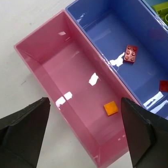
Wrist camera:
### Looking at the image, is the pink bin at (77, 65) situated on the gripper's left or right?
left

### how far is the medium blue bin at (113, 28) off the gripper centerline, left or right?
right: 4.2 cm

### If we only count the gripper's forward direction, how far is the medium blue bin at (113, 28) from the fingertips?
13.8 cm

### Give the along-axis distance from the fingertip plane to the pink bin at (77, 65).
9.3 cm

